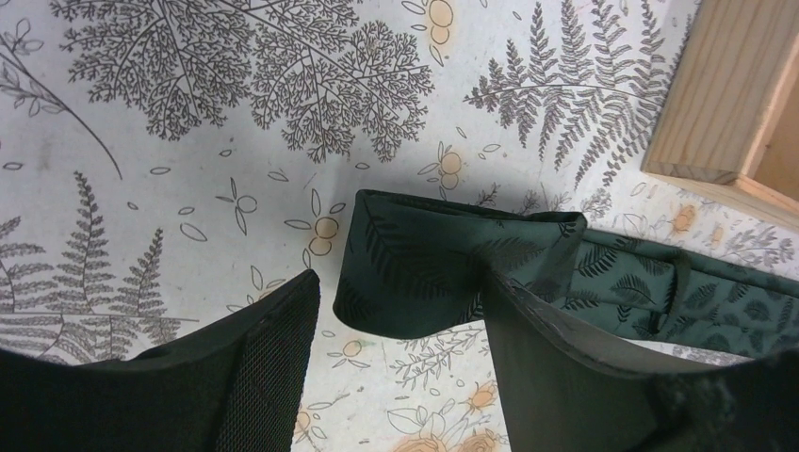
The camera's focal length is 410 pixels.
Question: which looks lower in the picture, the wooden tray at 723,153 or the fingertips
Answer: the fingertips

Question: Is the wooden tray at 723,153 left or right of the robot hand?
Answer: right

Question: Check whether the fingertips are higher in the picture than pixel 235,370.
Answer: yes

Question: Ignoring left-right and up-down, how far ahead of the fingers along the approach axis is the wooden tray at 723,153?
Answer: 0.073 metres

